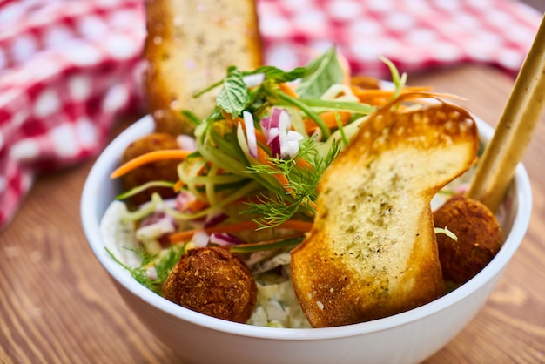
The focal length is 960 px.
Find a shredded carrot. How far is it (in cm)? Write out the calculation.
Position in the image: (238, 227)
Edges: (169, 236), (312, 224)
Size in pixels = √((312 − 169)² + (236 − 224)²) = 144 px
Real size ≈ 6.2 cm
Distance from the camera = focal length × real size / size in pixels = 960 × 6.2 / 144 = 41.3 cm
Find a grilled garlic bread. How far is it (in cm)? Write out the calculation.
Position in the image: (382, 216)
Edges: (326, 326), (441, 103)
Size in pixels = √((441 − 326)² + (326 − 103)²) = 251 px
Real size ≈ 9.6 cm
Distance from the camera = focal length × real size / size in pixels = 960 × 9.6 / 251 = 36.7 cm
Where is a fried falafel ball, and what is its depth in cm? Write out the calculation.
Position in the image: (212, 284)
Edges: (171, 272), (256, 299)
Size in pixels = √((256 − 171)² + (299 − 272)²) = 89 px
Real size ≈ 3.5 cm
Distance from the camera = focal length × real size / size in pixels = 960 × 3.5 / 89 = 37.8 cm
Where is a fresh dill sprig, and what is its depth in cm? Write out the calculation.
Position in the image: (294, 185)
Edges: (257, 222), (335, 142)
Size in pixels = √((335 − 257)² + (222 − 142)²) = 112 px
Real size ≈ 4.5 cm
Distance from the camera = focal length × real size / size in pixels = 960 × 4.5 / 112 = 38.6 cm
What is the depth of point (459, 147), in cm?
36.0
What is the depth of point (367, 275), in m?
0.37
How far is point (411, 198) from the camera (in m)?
0.36
